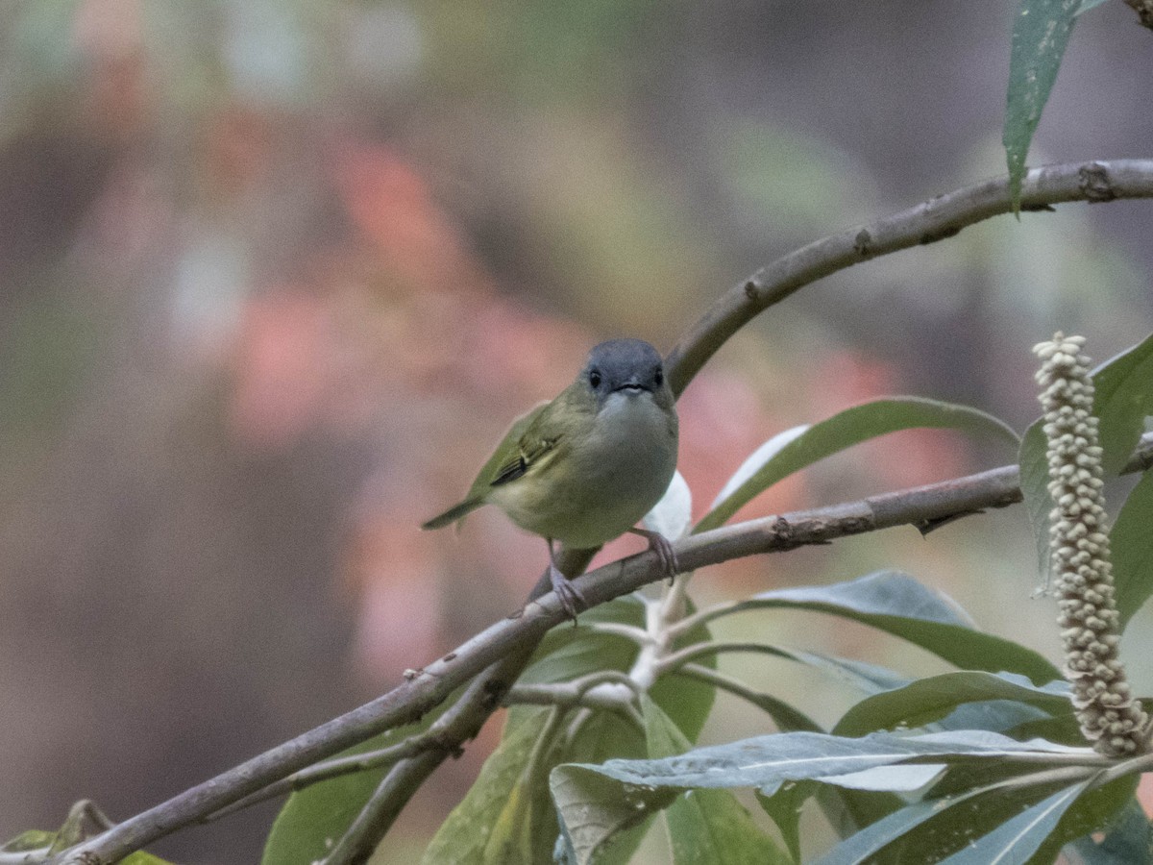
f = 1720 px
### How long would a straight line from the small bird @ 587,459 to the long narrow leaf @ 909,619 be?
Approximately 10.8 cm.

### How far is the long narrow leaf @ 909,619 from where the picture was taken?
Approximately 40.2 cm.

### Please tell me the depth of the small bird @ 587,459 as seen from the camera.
Approximately 47.0 cm.

